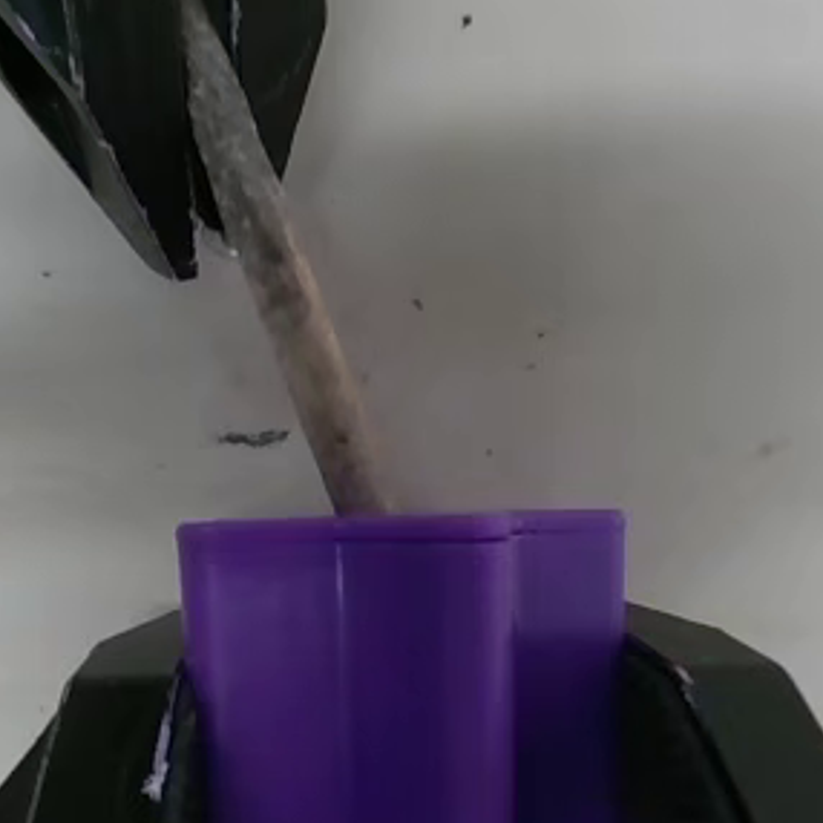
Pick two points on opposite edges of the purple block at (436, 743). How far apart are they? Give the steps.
Real size ≈ 2.9 cm
Edges: (206, 751), (618, 737)
Apparent size = √((618 − 206)² + (751 − 737)²) = 412 px
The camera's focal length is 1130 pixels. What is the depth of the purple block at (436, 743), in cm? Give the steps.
Distance = focal length × real size ÷ apparent size = 1130 × 2.9 ÷ 412 = 8.0 cm
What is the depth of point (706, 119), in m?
0.095
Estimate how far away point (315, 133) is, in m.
0.095
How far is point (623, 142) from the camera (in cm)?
9.5
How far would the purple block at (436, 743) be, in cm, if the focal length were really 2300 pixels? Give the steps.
Distance = focal length × real size ÷ apparent size = 2300 × 2.9 ÷ 412 = 16.2 cm
